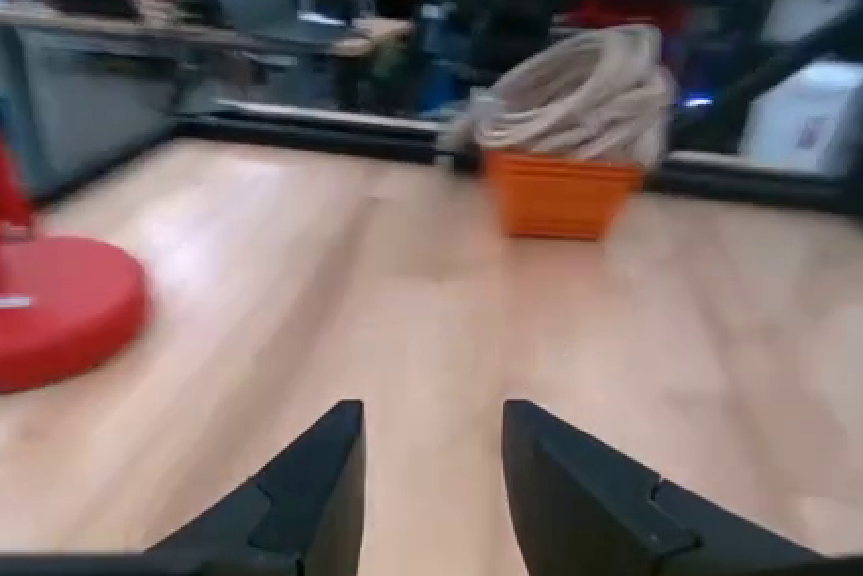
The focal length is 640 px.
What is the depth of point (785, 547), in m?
0.060
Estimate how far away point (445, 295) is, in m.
0.456
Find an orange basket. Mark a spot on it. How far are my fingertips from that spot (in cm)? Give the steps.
Where the fingertips would meet: pixel (439, 434), depth ~ 11.0 cm
Orange basket: pixel (561, 195), depth ~ 52.0 cm
Forward = object depth - fingertip depth = 52.0 - 11.0 = 41.0 cm
Right of the fingertips ~ 13.8 cm
Down from the fingertips ~ -12.3 cm
Distance = sqrt(forward**2 + right**2 + down**2) = sqrt(41.0**2 + 13.8**2 + (-12.3)**2) = 45.0 cm
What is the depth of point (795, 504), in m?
0.299
